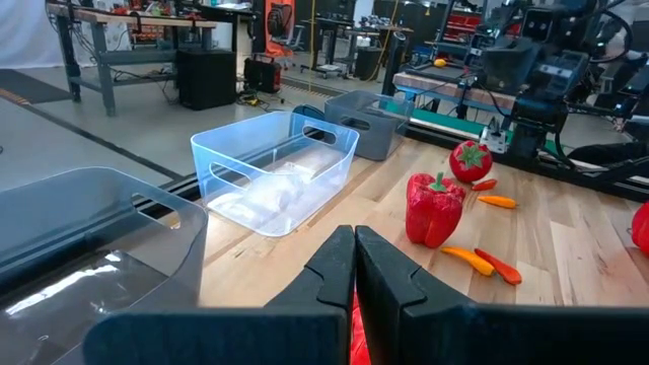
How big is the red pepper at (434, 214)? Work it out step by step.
Actual size: about 7.5 cm
Edge pixels: (433, 247), (436, 181)
Size in the image = sqrt((436 - 433)^2 + (247 - 181)^2) = 66 px
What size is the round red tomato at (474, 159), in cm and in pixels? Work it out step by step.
Actual size: about 6.2 cm
Edge pixels: (453, 170), (489, 152)
Size in the image = sqrt((489 - 453)^2 + (170 - 152)^2) = 40 px
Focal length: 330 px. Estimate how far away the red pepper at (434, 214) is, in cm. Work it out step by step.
Distance = focal length * actual size / size in the image = 330 * 7.5 / 66 = 37.5 cm
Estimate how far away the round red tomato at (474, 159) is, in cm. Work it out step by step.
Distance = focal length * actual size / size in the image = 330 * 6.2 / 40 = 51.1 cm
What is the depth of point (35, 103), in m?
3.104
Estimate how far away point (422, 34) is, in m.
4.163
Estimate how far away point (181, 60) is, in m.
3.393
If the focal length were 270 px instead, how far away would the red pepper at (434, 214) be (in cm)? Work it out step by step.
Distance = focal length * actual size / size in the image = 270 * 7.5 / 66 = 30.7 cm
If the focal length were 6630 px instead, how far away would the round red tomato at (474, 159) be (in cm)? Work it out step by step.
Distance = focal length * actual size / size in the image = 6630 * 6.2 / 40 = 1027.7 cm
